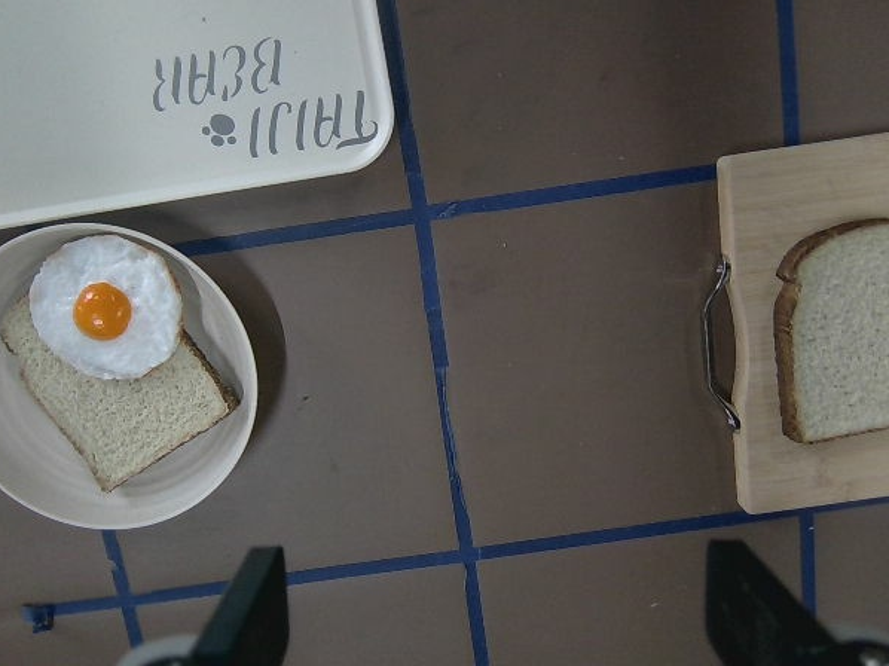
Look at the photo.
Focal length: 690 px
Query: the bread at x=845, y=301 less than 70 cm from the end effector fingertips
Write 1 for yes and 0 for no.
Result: 1
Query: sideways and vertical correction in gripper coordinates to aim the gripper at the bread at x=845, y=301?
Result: 23.7 cm to the right / 3.3 cm up
